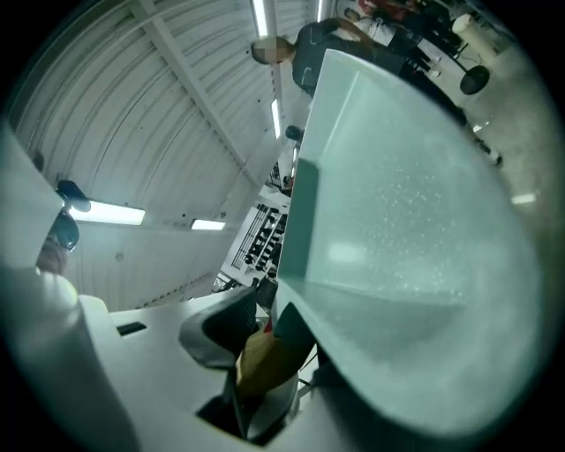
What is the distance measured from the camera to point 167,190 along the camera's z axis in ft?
5.299

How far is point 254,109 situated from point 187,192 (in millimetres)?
2223

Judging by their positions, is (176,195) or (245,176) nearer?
(176,195)

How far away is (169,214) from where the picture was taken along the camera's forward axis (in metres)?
1.858

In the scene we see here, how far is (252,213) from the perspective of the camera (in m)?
5.511

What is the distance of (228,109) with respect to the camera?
179.3 cm

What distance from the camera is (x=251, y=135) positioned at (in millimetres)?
2779

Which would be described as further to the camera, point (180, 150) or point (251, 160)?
point (251, 160)

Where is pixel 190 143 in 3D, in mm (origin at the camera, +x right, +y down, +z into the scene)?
(-1350, -1201, 1581)

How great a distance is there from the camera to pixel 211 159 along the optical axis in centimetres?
216.0

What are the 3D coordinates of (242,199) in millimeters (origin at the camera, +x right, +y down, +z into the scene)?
(-1256, -813, 4199)

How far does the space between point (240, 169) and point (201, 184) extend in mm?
1216

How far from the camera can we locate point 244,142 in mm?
2727

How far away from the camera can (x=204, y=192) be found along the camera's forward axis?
2.422 m

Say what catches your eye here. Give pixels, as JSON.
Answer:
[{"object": "pan", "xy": [397, 204]}, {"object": "clamped handle", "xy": [260, 357]}]

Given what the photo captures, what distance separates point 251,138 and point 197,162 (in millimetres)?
1546

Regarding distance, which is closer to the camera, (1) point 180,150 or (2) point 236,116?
(1) point 180,150

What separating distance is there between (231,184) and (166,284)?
2847 millimetres
